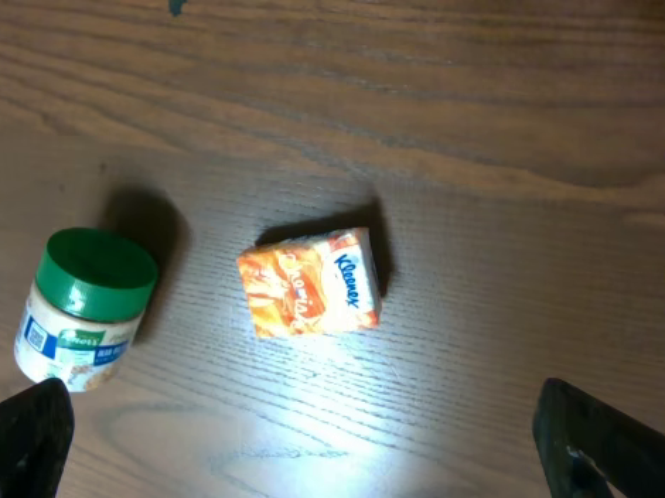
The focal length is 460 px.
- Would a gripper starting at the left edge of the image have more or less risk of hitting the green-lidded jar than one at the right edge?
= more
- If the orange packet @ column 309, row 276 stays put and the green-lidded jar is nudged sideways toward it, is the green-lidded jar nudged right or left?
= right
